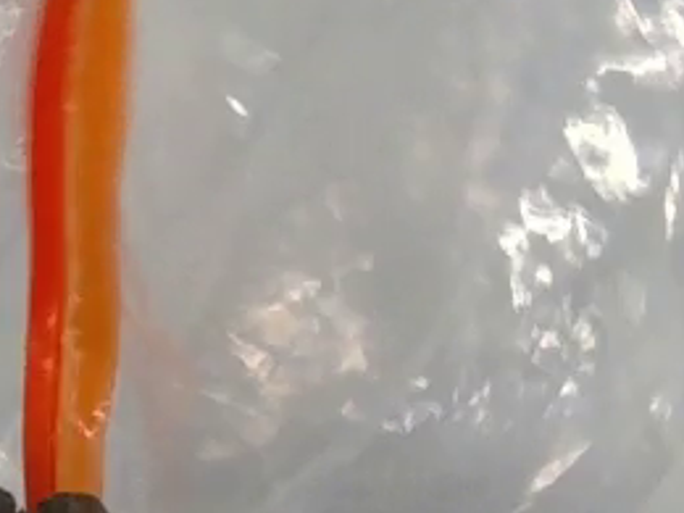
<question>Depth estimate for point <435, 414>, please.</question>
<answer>Approx. 287 mm.</answer>
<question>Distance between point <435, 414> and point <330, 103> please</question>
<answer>Approx. 79 mm.</answer>
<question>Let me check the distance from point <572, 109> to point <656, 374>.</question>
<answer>Approx. 67 mm.</answer>
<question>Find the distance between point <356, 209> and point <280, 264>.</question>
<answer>Approx. 22 mm.</answer>
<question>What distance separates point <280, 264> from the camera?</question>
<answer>Approx. 278 mm.</answer>
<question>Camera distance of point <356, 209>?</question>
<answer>Approx. 281 mm.</answer>
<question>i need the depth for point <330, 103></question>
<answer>Approx. 279 mm.</answer>
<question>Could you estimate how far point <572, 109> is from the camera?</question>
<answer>Approx. 291 mm.</answer>
